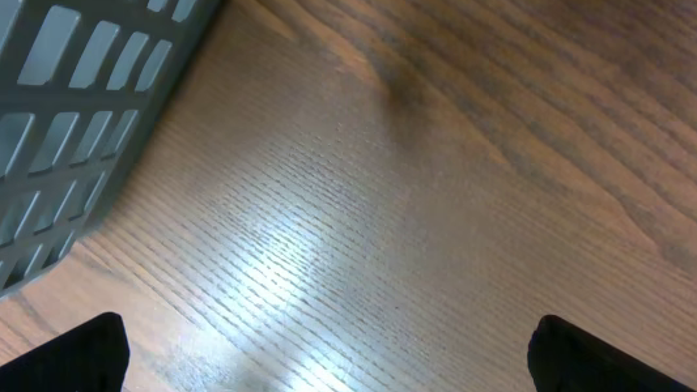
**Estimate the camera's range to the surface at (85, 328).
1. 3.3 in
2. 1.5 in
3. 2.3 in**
1

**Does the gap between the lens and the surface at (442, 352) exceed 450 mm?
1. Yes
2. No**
2

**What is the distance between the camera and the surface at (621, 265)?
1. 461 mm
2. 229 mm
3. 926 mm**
2

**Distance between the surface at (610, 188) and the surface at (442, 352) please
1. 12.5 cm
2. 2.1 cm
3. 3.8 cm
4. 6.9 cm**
1

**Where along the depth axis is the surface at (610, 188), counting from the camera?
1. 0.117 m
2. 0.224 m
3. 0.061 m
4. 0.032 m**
2

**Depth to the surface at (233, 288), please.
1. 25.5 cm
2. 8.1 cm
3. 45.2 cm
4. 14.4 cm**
1

